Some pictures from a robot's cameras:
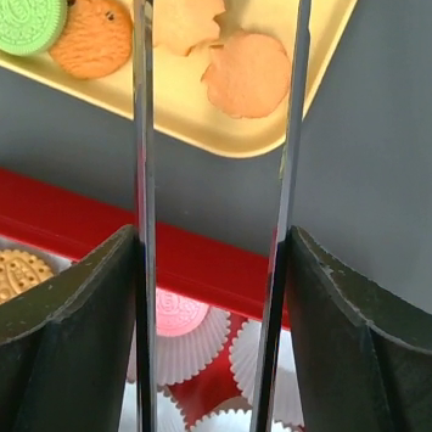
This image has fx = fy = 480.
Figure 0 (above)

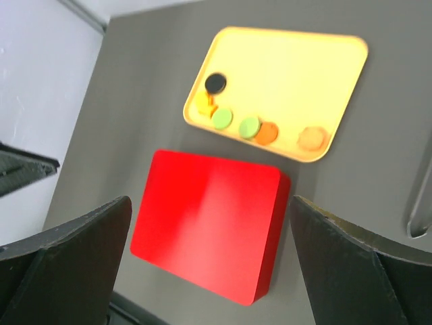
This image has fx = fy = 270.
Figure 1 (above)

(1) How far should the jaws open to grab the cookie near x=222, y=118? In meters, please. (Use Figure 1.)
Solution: Approximately 0.042 metres
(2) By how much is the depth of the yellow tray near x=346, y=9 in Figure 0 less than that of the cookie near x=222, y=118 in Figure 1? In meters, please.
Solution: 0.295 metres
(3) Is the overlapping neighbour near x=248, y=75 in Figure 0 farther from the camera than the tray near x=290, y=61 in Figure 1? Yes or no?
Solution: No
